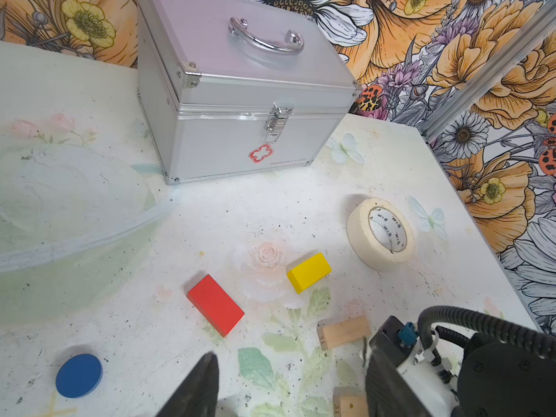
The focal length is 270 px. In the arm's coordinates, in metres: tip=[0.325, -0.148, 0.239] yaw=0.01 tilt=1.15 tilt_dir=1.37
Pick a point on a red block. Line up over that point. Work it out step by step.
Red block: at (207, 297)
Spot straight below the gripper: (191, 409)
Offset right in the picture: about -0.005 m, after correcting for the viewing angle (in raw pixels, the point is right of the landing spot)
Offset up in the picture: about 0.096 m
Picture right, in the arm's axes = (cos(yaw), sin(yaw)) = (cos(0.01), sin(0.01)) = (1.000, 0.010)
Picture up, in the arm's axes = (-sin(yaw), cos(yaw)) = (-0.010, 1.000)
Move = offset right * picture right + offset up * picture up = -0.005 * (1.000, 0.010) + 0.096 * (-0.010, 1.000) = (-0.006, 0.096) m
Target = tip + move = (0.325, -0.148) + (-0.006, 0.096) = (0.319, -0.052) m
Length of the move = sqrt((-0.006)^2 + 0.096^2) = 0.096 m
Lined up already (within 0.02 m)? 0.096 >= 0.02, so no
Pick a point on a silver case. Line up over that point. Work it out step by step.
Silver case: at (210, 105)
Spot straight below the gripper: (191, 409)
Offset right in the picture: about -0.051 m, after correcting for the viewing angle (in raw pixels, the point is right of the landing spot)
Offset up in the picture: about 0.240 m
Picture right, in the arm's axes = (cos(yaw), sin(yaw)) = (cos(0.01), sin(0.01)) = (1.000, 0.010)
Picture up, in the arm's axes = (-sin(yaw), cos(yaw)) = (-0.010, 1.000)
Move = offset right * picture right + offset up * picture up = -0.051 * (1.000, 0.010) + 0.240 * (-0.010, 1.000) = (-0.053, 0.239) m
Target = tip + move = (0.325, -0.148) + (-0.053, 0.239) = (0.272, 0.091) m
Length of the move = sqrt((-0.053)^2 + 0.239^2) = 0.245 m
Lined up already (within 0.02 m)? 0.245 >= 0.02, so no
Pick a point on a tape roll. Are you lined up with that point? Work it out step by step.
Tape roll: at (383, 248)
Spot straight below the gripper: (191, 409)
Offset right in the picture: about 0.245 m
Offset up in the picture: about 0.199 m
Picture right, in the arm's axes = (cos(yaw), sin(yaw)) = (cos(0.01), sin(0.01)) = (1.000, 0.010)
Picture up, in the arm's axes = (-sin(yaw), cos(yaw)) = (-0.010, 1.000)
Move = offset right * picture right + offset up * picture up = 0.245 * (1.000, 0.010) + 0.199 * (-0.010, 1.000) = (0.243, 0.201) m
Target = tip + move = (0.325, -0.148) + (0.243, 0.201) = (0.568, 0.053) m
Length of the move = sqrt(0.243^2 + 0.201^2) = 0.315 m
Lined up (within 0.02 m)? 0.315 >= 0.02, so no
